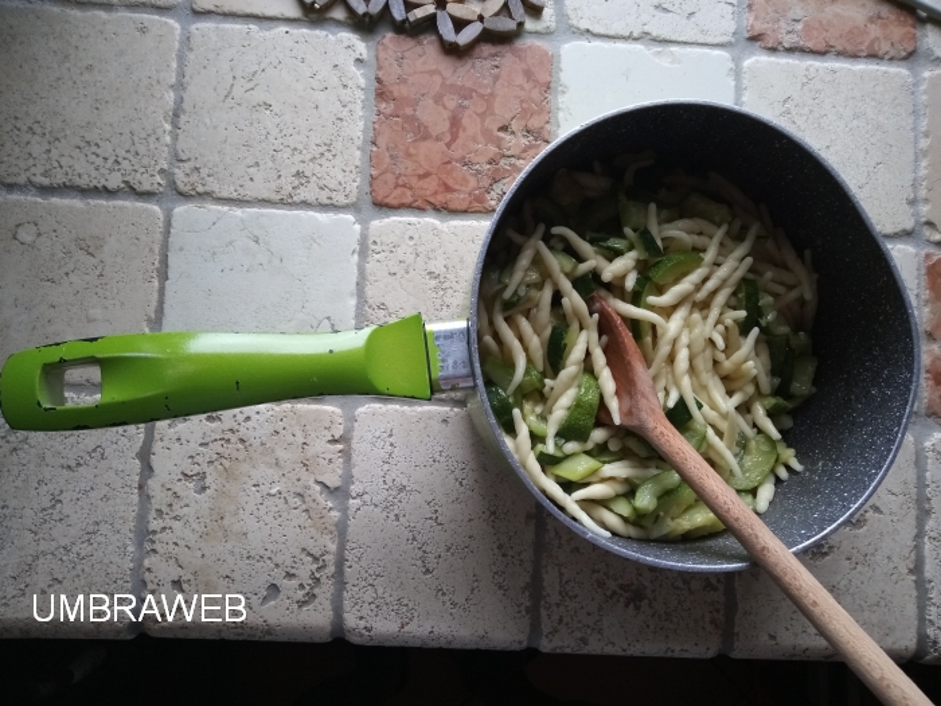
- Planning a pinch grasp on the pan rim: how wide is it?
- The real width of the pan rim is roughly 8.0 in.
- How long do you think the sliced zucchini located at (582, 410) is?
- The estimated length of the sliced zucchini located at (582, 410) is 1.3 in.
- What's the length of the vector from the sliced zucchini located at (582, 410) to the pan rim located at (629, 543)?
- A straight line from the sliced zucchini located at (582, 410) to the pan rim located at (629, 543) would be 2.6 in long.
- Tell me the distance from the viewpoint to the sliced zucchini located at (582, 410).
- From where the picture was taken, the sliced zucchini located at (582, 410) is about 20.2 in away.
